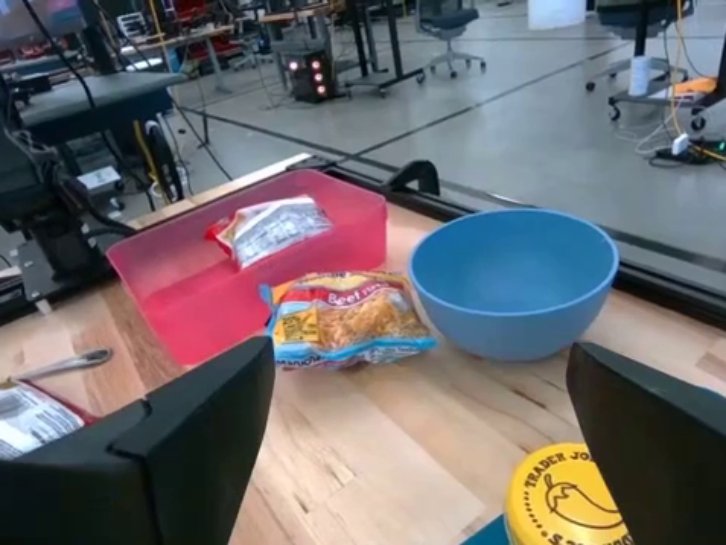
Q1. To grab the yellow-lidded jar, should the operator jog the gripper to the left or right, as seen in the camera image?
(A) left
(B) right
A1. (B)

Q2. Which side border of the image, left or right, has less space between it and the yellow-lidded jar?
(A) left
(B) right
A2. (B)

